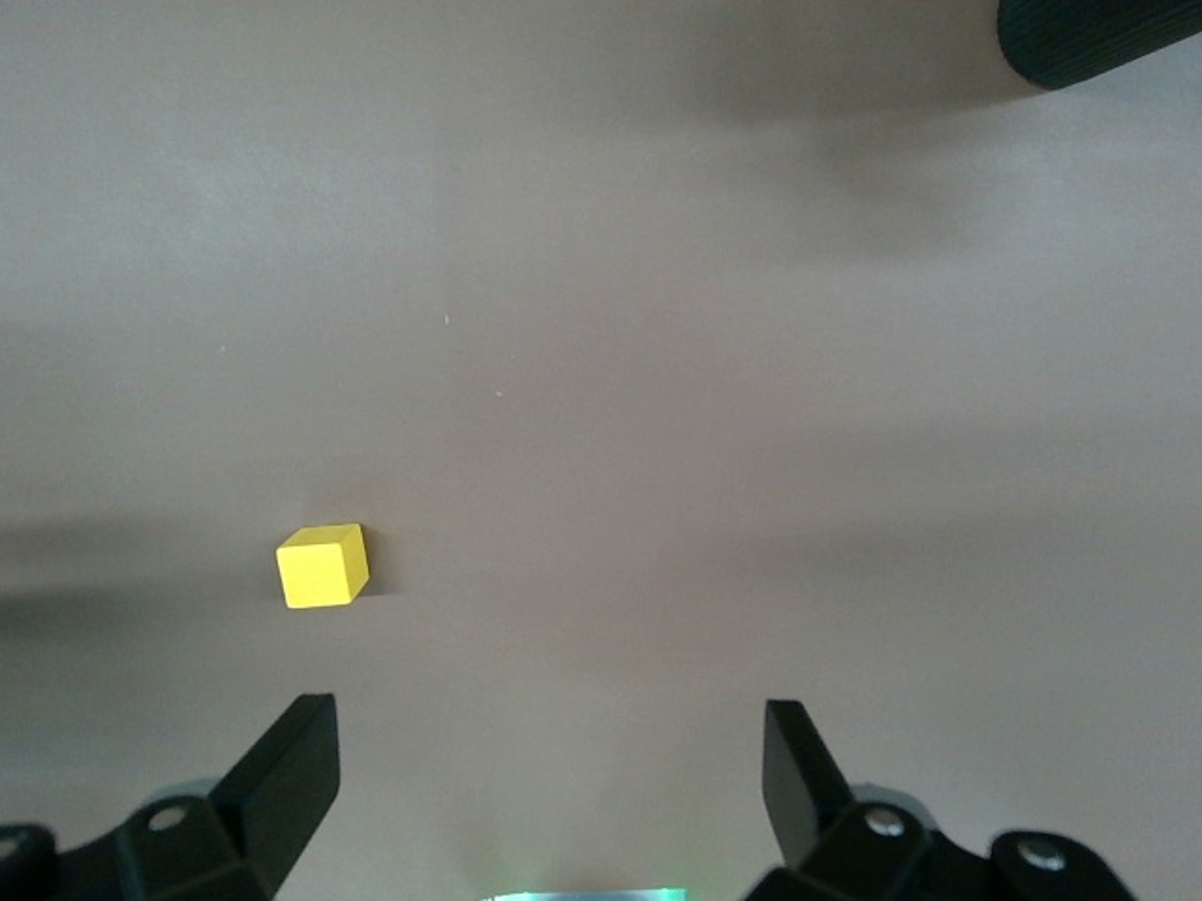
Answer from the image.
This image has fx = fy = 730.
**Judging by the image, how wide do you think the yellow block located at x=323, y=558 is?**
About 6.5 centimeters.

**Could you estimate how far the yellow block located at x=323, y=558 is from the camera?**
About 53.7 centimeters.

